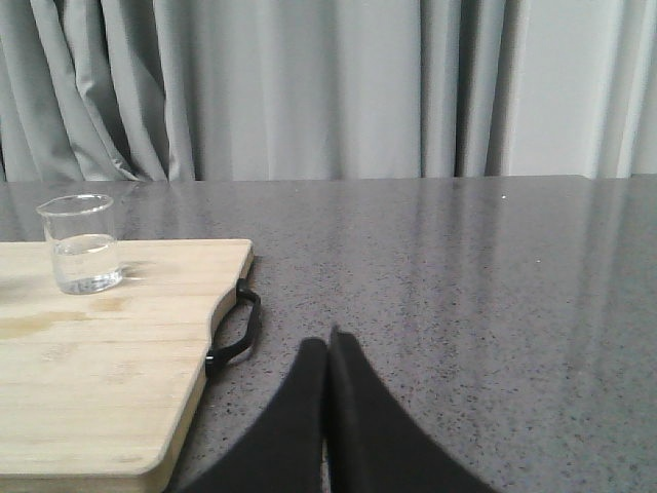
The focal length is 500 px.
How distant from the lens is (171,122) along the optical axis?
0.736 metres

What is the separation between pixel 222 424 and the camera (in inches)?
10.11

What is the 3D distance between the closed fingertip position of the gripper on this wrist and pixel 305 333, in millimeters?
228

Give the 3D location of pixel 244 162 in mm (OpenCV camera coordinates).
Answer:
(-138, -114, 792)

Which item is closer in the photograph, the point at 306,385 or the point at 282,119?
the point at 306,385

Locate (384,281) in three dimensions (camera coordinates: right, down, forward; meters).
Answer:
(0.044, 0.039, 0.420)

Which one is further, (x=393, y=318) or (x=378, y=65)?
(x=378, y=65)

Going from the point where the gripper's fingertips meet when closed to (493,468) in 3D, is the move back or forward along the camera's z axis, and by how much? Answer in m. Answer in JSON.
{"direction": "forward", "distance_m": 0.113}

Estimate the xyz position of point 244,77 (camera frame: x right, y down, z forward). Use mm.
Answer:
(-129, -232, 742)

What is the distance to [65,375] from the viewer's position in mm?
273

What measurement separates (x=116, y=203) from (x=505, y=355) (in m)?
0.532

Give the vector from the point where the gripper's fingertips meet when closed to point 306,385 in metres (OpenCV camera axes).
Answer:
(-0.005, -0.005, -0.028)

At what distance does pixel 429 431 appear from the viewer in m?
0.252

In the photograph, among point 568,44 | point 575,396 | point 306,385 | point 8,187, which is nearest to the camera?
point 306,385

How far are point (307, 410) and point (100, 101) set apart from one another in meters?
0.745

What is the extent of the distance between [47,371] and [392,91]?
58.2cm

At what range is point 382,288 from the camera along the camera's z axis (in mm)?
409

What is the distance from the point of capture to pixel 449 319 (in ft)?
1.167

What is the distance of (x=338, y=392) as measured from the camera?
0.088 m

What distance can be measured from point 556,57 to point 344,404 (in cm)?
74.2

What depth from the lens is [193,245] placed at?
0.457 meters

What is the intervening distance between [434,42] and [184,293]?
0.517 meters

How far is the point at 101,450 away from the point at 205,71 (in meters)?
0.630

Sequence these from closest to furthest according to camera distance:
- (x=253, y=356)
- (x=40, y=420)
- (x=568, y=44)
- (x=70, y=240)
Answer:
(x=40, y=420)
(x=253, y=356)
(x=70, y=240)
(x=568, y=44)

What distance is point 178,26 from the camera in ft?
2.296

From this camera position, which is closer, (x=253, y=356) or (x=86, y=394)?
(x=86, y=394)

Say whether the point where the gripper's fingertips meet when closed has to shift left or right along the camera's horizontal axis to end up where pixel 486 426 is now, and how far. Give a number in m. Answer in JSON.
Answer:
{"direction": "right", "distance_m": 0.077}
